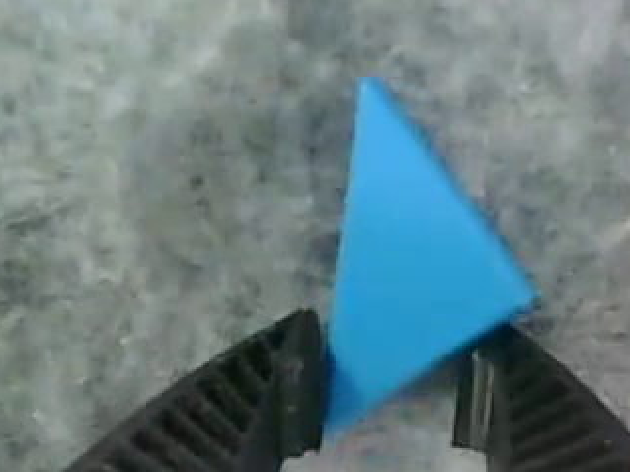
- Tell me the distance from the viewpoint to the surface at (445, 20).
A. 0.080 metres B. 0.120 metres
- B
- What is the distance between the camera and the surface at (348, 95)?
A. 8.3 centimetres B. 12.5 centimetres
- B
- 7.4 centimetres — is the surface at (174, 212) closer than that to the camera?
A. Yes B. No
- B
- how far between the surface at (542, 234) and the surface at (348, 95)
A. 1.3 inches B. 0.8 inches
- A
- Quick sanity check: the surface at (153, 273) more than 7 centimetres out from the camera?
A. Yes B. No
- A
